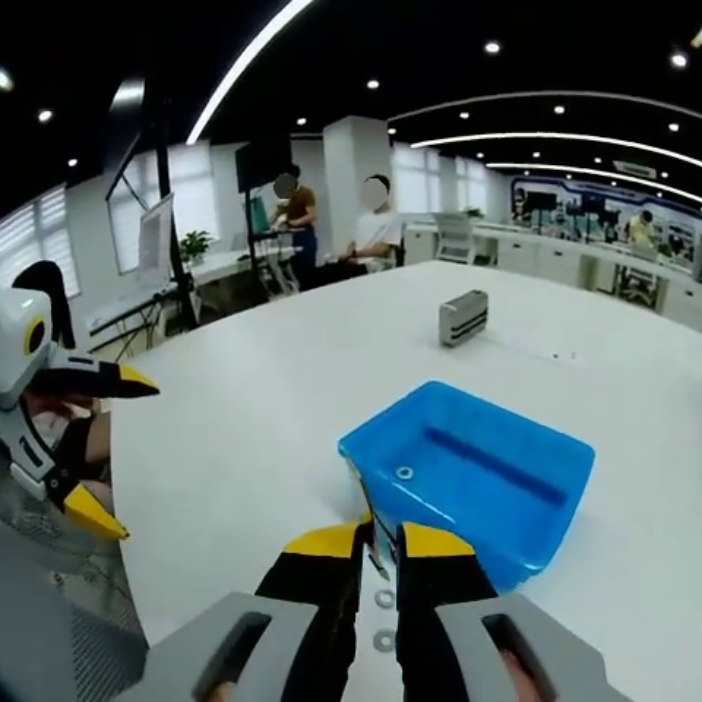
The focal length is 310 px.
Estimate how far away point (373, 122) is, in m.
2.796
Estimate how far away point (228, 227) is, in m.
3.537
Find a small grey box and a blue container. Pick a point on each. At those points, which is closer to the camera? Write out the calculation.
Small grey box: at (462, 315), depth ≈ 46.0 cm
Blue container: at (497, 478), depth ≈ 24.4 cm
Comparison: 24.4 < 46.0
Closer: blue container
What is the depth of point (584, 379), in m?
0.371
